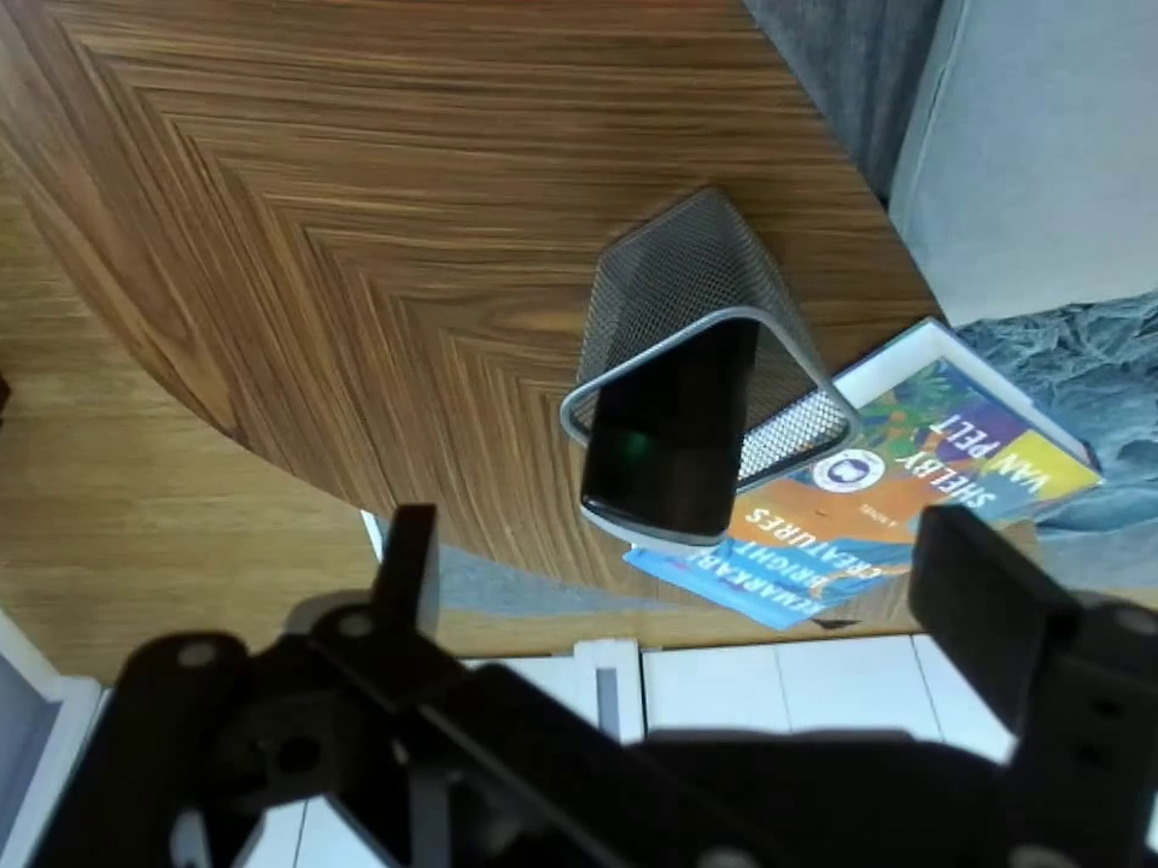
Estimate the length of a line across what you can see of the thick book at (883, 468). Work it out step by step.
True span ≈ 24.2 cm
Opposite edges: (666, 581), (1025, 395)
Apparent span = √((1025 - 666)² + (581 - 395)²) = 404 px
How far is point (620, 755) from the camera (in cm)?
8.5
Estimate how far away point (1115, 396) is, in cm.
104.2
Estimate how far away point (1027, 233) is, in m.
0.786
